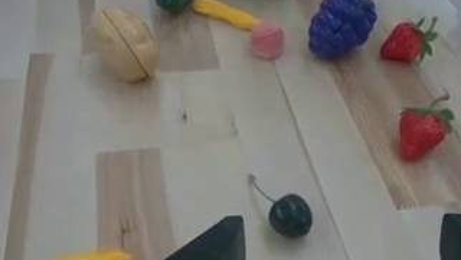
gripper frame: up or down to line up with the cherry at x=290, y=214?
down
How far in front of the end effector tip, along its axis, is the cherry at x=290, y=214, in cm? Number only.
13.6
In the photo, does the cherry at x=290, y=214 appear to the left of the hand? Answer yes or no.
yes
